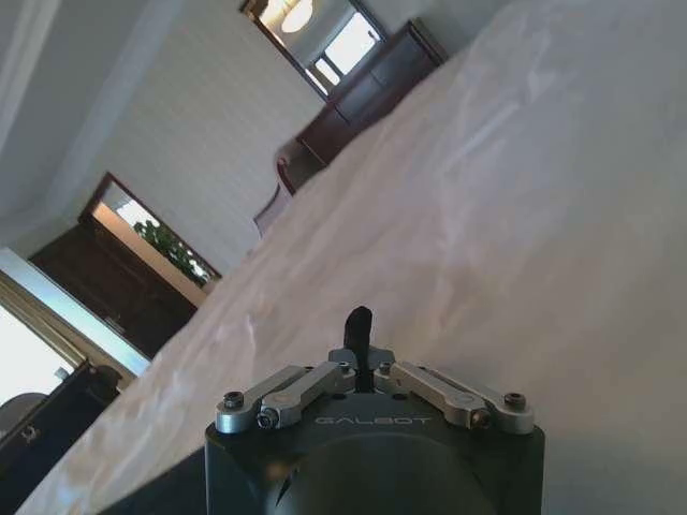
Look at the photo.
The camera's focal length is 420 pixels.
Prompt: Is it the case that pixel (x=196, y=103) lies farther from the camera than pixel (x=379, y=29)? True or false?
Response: True.

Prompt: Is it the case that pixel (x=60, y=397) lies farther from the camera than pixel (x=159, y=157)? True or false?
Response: False.

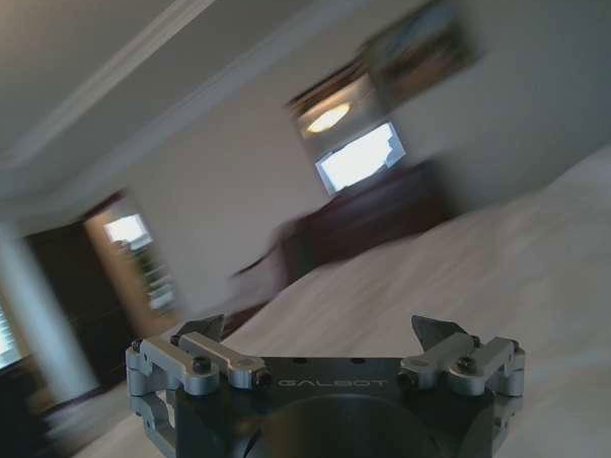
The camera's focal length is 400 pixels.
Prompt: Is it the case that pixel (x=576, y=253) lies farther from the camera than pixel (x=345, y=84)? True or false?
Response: False.

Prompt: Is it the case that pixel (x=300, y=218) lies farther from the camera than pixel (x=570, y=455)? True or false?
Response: True.

